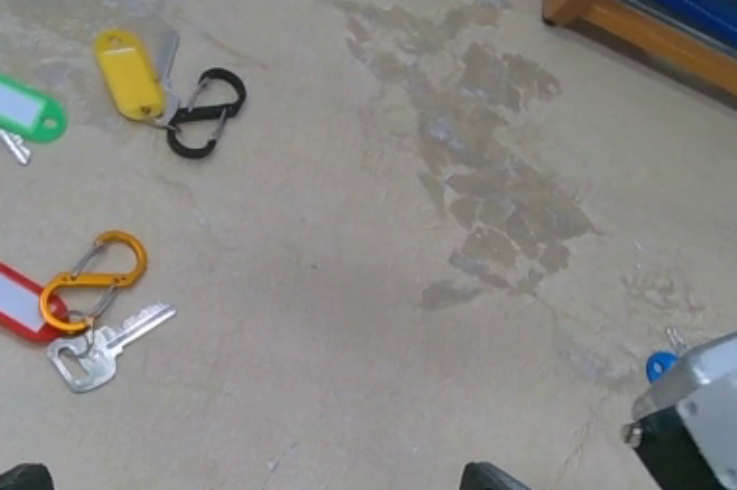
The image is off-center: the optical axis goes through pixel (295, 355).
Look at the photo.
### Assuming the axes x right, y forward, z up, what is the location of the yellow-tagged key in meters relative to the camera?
-0.075, 0.329, 0.130

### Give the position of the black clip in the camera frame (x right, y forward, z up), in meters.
-0.045, 0.332, 0.108

